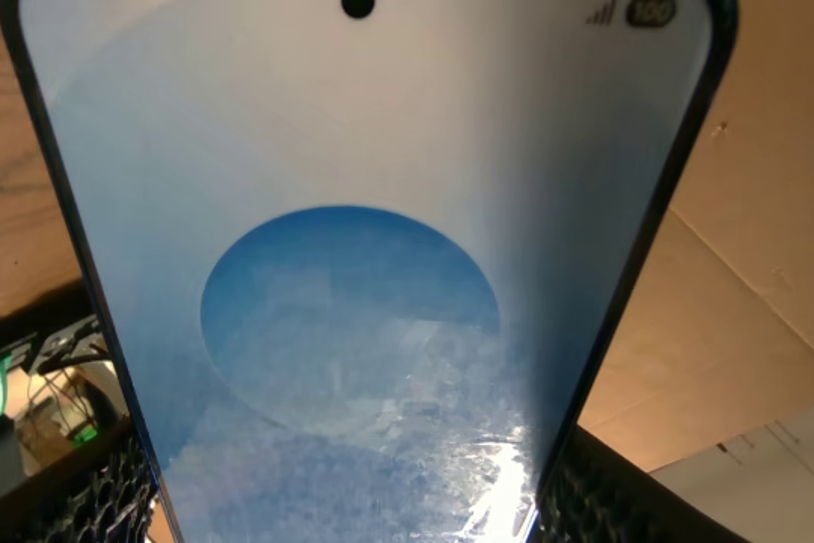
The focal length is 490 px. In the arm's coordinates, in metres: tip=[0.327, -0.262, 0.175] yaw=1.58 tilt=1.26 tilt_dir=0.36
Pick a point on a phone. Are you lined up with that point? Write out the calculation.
Phone: pixel (365, 178)
Where the gripper would land, going straight down: (348, 445)
Gap right in the picture ≈ 0.035 m
Gap up in the picture ≈ 0.031 m
Picture right, in the arm's axes = (cos(yaw), sin(yaw)) = (cos(1.58), sin(1.58)) = (-0.009, 1.000)
Picture up, in the arm's axes = (-sin(yaw), cos(yaw)) = (-1.000, -0.009)
Move = gap right × picture right + gap up × picture up = 0.035 × (-0.009, 1.000) + 0.031 × (-1.000, -0.009) = (-0.031, 0.035) m
Goal = tip + move = (0.327, -0.262) + (-0.031, 0.035) = (0.296, -0.227) m
Length of the move = √((-0.031)² + 0.035²) = 0.047 m
Lined up (within 0.02 m)? 0.047 ≥ 0.02, so no
